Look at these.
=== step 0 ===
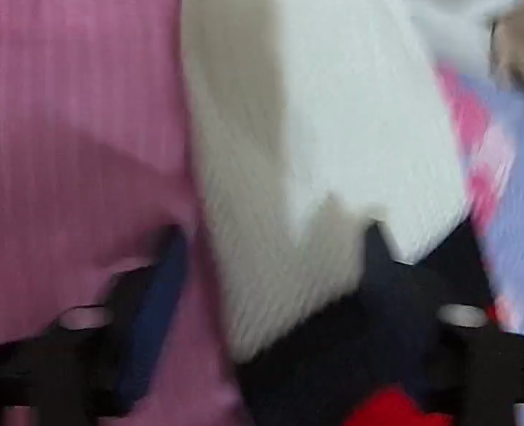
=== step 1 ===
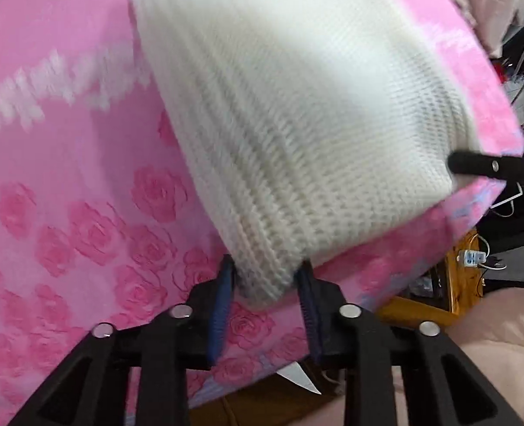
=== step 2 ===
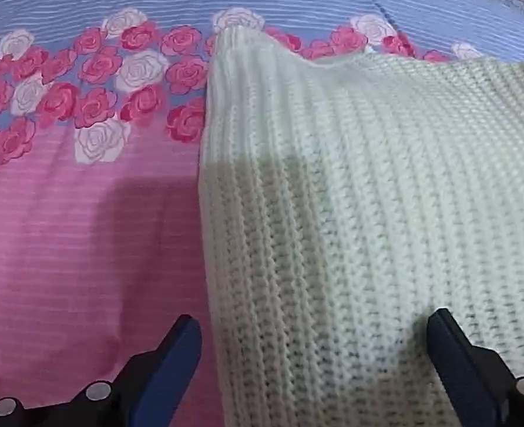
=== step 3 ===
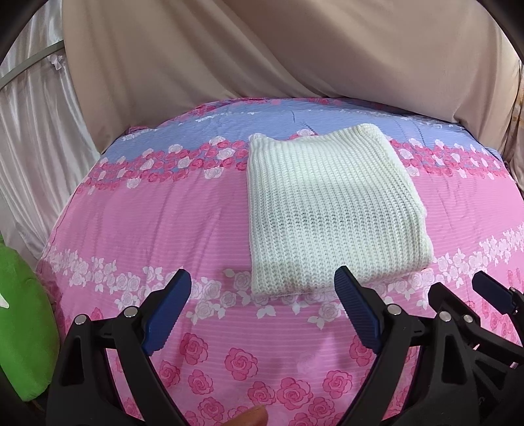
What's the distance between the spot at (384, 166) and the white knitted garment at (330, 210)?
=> 107 mm
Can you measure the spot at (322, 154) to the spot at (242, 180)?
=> 138 mm
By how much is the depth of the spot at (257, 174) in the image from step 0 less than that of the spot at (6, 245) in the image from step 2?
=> 47 mm
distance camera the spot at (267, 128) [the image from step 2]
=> 135 mm
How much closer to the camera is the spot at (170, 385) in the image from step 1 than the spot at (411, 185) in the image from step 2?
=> 74 mm
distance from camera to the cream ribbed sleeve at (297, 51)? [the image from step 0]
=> 131 mm
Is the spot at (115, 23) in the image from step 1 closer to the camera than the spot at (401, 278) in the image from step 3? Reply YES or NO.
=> YES
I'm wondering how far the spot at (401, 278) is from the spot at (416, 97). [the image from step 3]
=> 508 mm
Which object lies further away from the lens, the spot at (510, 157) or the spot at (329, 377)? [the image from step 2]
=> the spot at (510, 157)
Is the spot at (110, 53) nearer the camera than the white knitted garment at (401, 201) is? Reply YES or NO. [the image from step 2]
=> NO
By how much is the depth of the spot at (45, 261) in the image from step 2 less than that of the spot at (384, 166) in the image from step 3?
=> 57 mm
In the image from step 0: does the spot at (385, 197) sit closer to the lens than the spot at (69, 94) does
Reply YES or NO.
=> NO
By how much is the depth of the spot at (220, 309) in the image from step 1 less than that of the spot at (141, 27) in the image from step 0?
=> 31 mm
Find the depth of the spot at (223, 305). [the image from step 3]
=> 214 mm
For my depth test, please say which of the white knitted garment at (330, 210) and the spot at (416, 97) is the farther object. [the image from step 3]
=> the spot at (416, 97)
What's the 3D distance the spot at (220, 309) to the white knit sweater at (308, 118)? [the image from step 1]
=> 80 mm
